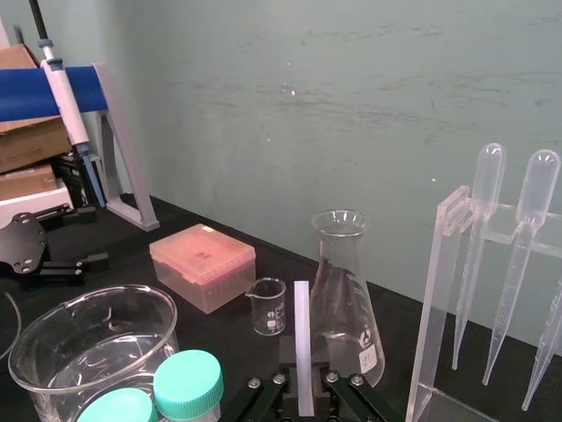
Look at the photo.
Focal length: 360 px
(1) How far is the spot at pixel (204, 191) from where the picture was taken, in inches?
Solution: 45.6 in
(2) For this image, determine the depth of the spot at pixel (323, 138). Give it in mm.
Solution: 766 mm
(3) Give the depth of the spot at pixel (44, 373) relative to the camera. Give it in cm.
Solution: 22.1 cm
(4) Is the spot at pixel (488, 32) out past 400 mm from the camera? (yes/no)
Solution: yes
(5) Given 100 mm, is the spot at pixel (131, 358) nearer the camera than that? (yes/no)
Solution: no
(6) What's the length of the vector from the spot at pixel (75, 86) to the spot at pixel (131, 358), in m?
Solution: 0.464 m
